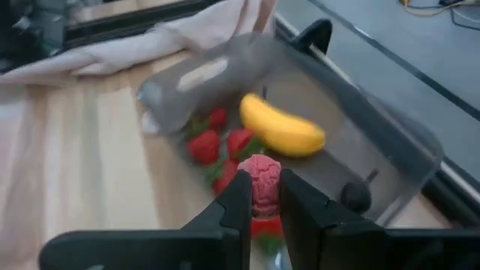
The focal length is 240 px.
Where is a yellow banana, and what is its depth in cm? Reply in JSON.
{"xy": [290, 135], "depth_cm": 22.9}
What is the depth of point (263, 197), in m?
0.100
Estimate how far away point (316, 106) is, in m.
0.284
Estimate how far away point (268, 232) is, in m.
0.168
